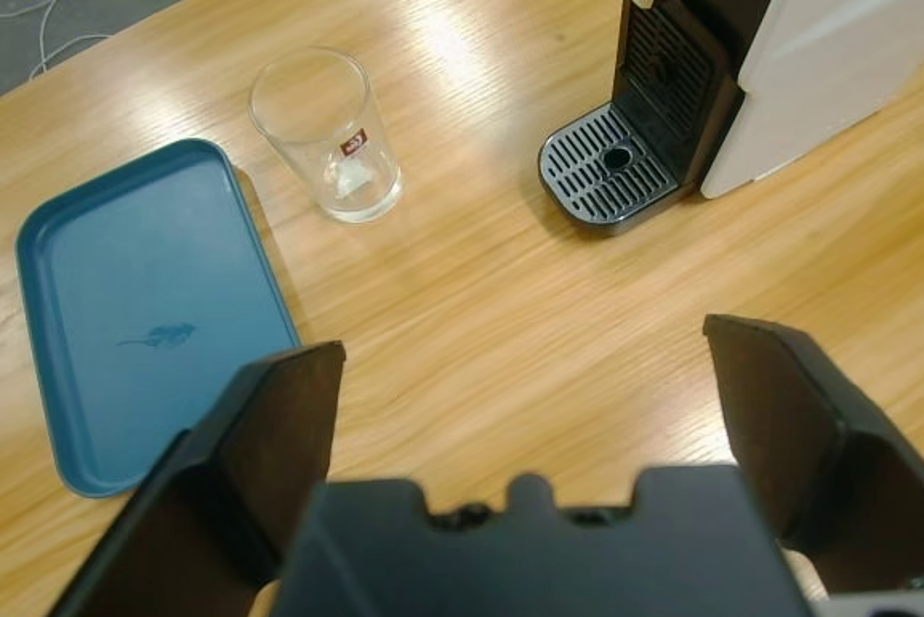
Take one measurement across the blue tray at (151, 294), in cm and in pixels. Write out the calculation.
Physical span ≈ 17.1 cm
Edge pixels: (35, 361), (269, 269)
Span in the image = √((269 - 35)² + (361 - 269)²) = 251 px
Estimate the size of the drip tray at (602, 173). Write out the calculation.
Physical span ≈ 8.6 cm
Edge pixels: (564, 127), (639, 218)
Span in the image = √((639 - 564)² + (218 - 127)²) = 118 px
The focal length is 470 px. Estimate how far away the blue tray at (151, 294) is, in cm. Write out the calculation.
Distance from the camera = focal length × physical span / span in the image = 470 × 17.1 / 251 = 32.0 cm
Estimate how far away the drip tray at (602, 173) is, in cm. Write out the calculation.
Distance from the camera = focal length × physical span / span in the image = 470 × 8.6 / 118 = 34.3 cm
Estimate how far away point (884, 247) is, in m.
0.333
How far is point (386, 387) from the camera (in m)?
0.320
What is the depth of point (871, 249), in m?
0.333
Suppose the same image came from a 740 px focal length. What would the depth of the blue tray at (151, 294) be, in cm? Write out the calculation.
Distance from the camera = focal length × physical span / span in the image = 740 × 17.1 / 251 = 50.4 cm
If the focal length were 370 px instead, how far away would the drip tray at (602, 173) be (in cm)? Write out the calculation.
Distance from the camera = focal length × physical span / span in the image = 370 × 8.6 / 118 = 27.0 cm
